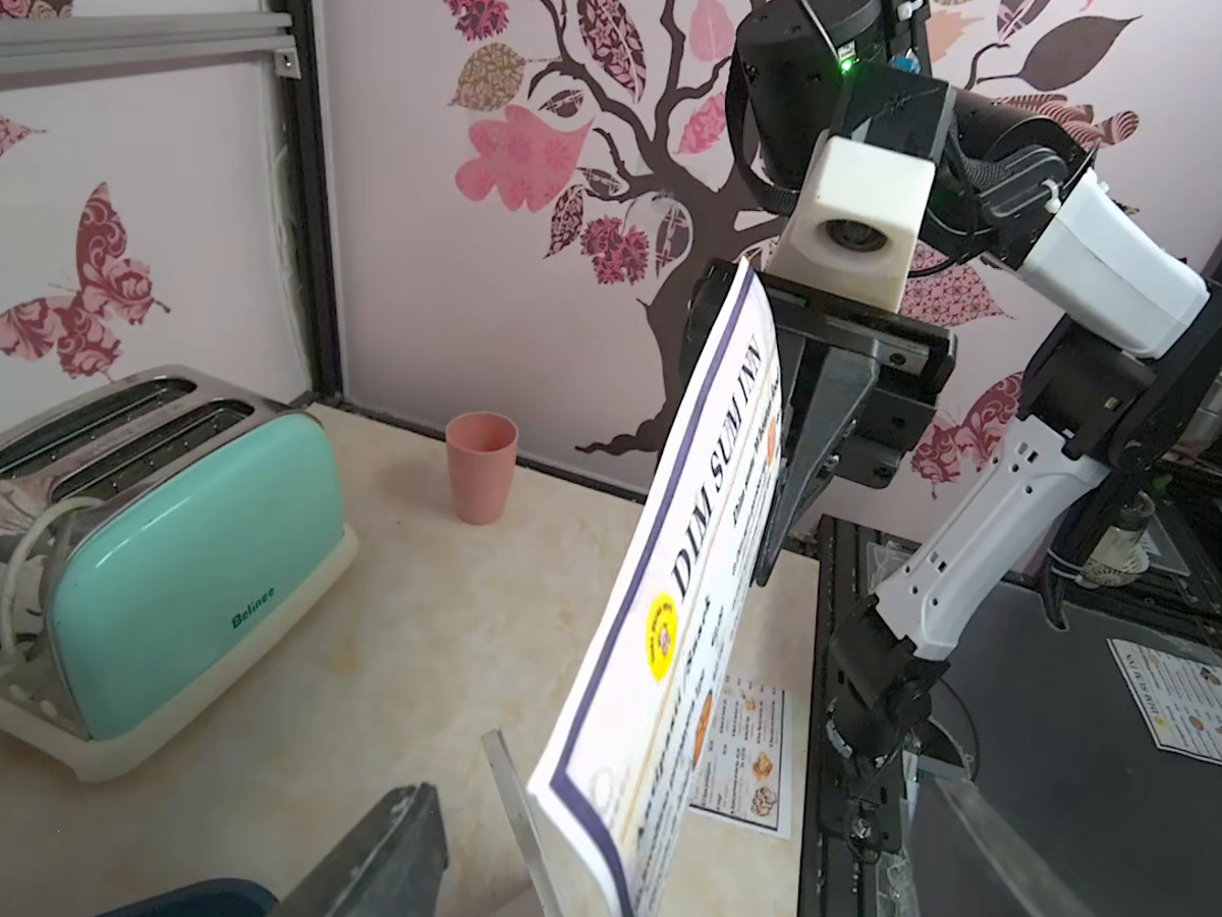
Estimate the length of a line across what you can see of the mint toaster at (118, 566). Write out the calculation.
Real size: about 24.8 cm
Edge pixels: (53, 410), (185, 723)
Size in pixels = sqrt((185 - 53)^2 + (723 - 410)^2) = 340 px
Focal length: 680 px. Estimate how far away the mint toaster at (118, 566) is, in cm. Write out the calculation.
Distance = focal length * real size / size in pixels = 680 * 24.8 / 340 = 49.6 cm
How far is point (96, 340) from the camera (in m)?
0.671
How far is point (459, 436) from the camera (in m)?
0.775
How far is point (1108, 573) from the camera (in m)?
0.868
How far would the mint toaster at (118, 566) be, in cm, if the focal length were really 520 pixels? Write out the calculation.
Distance = focal length * real size / size in pixels = 520 * 24.8 / 340 = 37.9 cm
